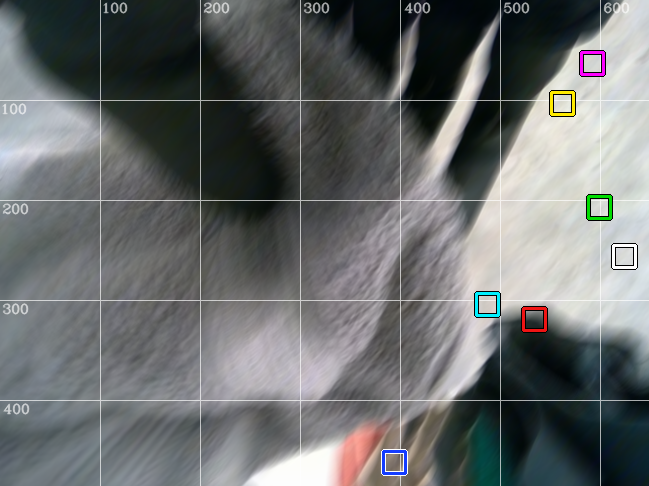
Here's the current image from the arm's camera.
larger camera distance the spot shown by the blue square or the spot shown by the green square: The spot shown by the green square.
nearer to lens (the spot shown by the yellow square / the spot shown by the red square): The spot shown by the red square.
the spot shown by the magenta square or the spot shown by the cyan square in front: The spot shown by the magenta square.
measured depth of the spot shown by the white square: 19.5 inches.
